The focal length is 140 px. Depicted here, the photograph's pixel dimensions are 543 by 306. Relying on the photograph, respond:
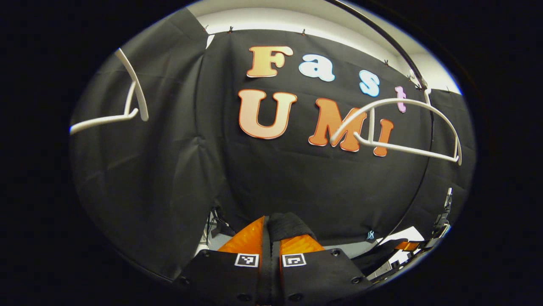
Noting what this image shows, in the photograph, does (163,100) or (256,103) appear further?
(256,103)

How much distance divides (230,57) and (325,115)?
29.60 inches

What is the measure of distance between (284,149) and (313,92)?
1.419 ft

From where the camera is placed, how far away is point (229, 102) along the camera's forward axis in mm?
745

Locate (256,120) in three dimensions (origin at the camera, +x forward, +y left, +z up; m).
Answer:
(0.744, 0.078, 0.224)

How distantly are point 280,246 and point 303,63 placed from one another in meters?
0.944

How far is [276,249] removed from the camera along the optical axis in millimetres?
79

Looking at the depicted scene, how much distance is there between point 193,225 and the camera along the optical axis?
692 mm

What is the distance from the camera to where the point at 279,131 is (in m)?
0.752

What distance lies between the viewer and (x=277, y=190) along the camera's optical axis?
868 mm

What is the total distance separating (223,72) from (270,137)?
1.888 feet

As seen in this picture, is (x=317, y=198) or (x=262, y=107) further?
(x=317, y=198)

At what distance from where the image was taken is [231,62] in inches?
25.58

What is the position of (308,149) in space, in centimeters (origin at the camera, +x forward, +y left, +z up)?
(78.2, -22.5, 3.7)

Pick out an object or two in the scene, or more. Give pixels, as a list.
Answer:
- black garment (288, 224)
- white hanger (398, 123)
- black rail (390, 38)

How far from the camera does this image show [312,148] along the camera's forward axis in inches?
30.64

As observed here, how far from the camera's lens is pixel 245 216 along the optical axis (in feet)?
3.151

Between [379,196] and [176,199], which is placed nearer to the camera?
[176,199]
